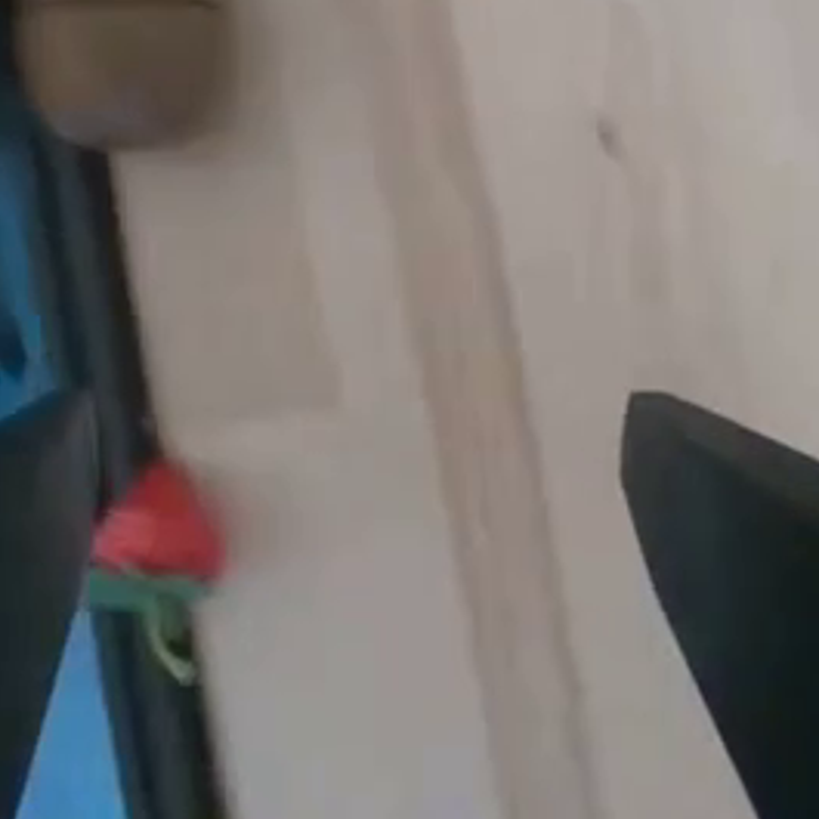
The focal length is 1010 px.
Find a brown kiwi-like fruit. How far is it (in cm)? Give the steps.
Pixel: (118, 16)
Edges: (16, 9), (224, 9)
Apparent span = 224 - 16 = 208 px
Physical span ≈ 4.7 cm
Depth = focal length * physical span / apparent span = 1010 * 4.7 / 208 = 22.8 cm
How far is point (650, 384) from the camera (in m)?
0.239
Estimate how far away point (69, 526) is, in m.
0.091
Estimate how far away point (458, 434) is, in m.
0.251
